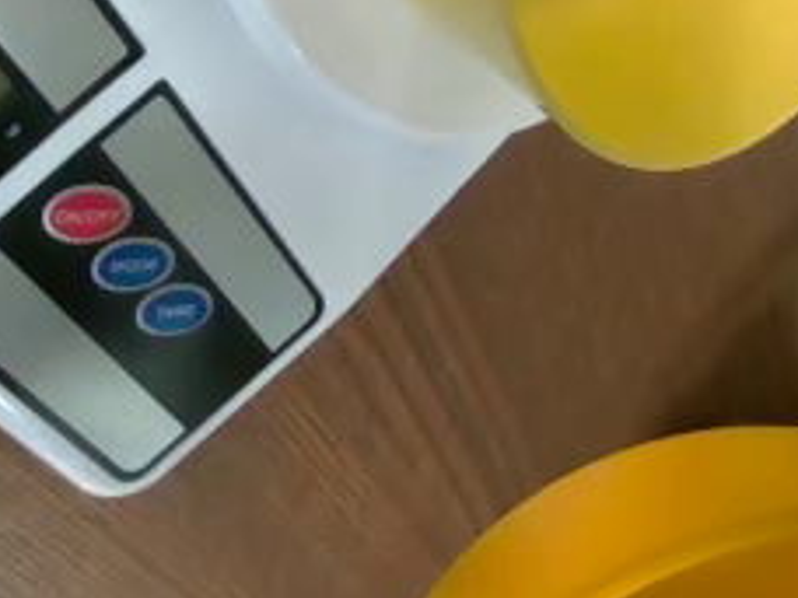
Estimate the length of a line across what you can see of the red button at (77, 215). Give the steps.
Physical span ≈ 1.5 cm
Endpoints: (43, 215), (131, 215)
Apparent span = 131 - 43 = 88 px
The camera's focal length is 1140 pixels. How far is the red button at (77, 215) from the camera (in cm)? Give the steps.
Depth = focal length × physical span / apparent span = 1140 × 1.5 / 88 = 19.4 cm
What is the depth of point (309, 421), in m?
0.284
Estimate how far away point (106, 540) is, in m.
0.259
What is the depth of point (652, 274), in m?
0.358
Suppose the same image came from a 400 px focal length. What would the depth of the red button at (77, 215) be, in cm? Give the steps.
Depth = focal length × physical span / apparent span = 400 × 1.5 / 88 = 6.8 cm
